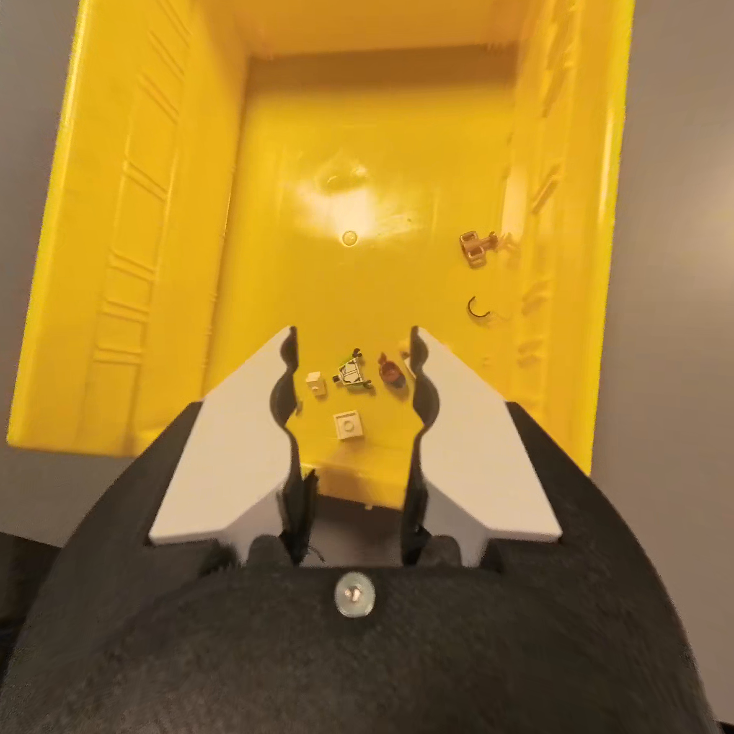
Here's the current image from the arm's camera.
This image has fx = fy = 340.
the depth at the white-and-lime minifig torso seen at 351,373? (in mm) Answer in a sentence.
The white-and-lime minifig torso seen at 351,373 appears at a camera distance of 209 mm.
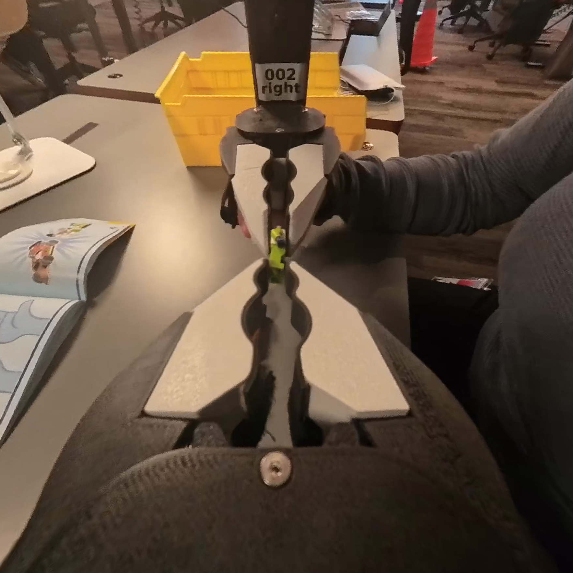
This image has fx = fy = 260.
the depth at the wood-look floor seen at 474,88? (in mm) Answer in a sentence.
The wood-look floor seen at 474,88 appears at a camera distance of 2708 mm.
